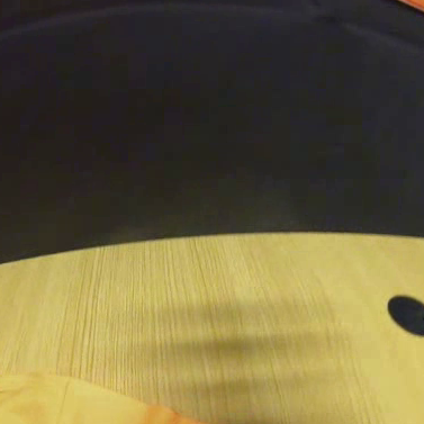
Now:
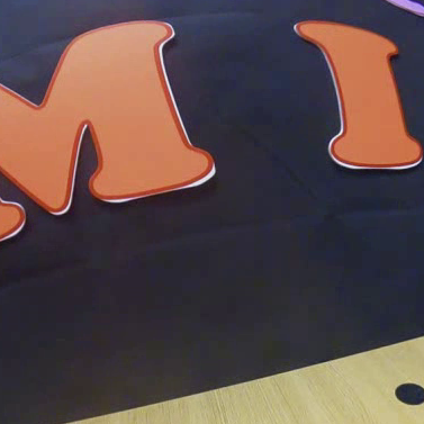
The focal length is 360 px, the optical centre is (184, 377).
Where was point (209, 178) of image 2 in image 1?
out of view
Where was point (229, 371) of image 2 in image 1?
[122, 222]
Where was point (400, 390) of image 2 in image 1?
[396, 306]
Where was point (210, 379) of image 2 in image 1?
[91, 232]
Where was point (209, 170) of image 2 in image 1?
out of view
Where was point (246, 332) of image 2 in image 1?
[155, 159]
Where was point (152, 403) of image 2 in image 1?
[7, 264]
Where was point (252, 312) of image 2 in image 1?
[169, 126]
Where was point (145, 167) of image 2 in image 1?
out of view
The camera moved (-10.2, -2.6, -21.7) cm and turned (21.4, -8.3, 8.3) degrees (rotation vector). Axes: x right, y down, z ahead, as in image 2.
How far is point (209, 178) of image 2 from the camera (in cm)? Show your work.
Match in image 1: out of view, so can't triangulate
Depth by eye ~ 38.3 cm
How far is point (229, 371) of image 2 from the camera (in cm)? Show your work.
Match in image 1: (122, 222)
Lens distortion: too large to triangulate
Depth by eye ~ 59.7 cm
